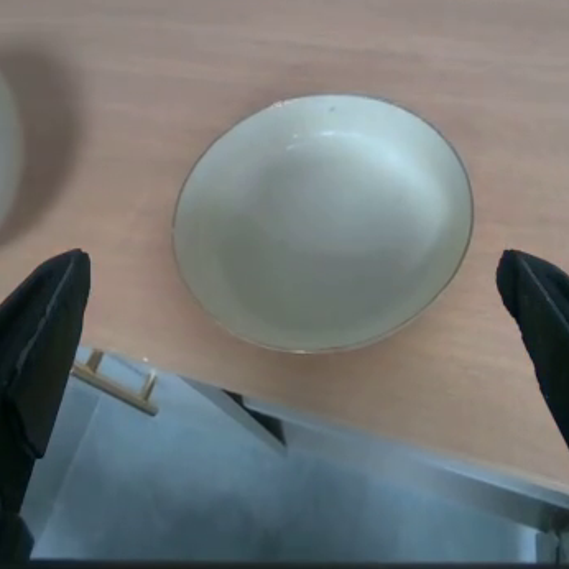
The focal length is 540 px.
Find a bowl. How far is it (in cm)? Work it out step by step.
Pixel: (323, 221)
Opposite edges: (175, 223), (471, 223)
Apparent size = 471 - 175 = 296 px
True size ≈ 14.2 cm
Depth = focal length · true size / apparent size = 540 · 14.2 / 296 = 25.9 cm
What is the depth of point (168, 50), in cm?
34.9
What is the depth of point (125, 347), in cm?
25.3
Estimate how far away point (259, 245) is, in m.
0.267
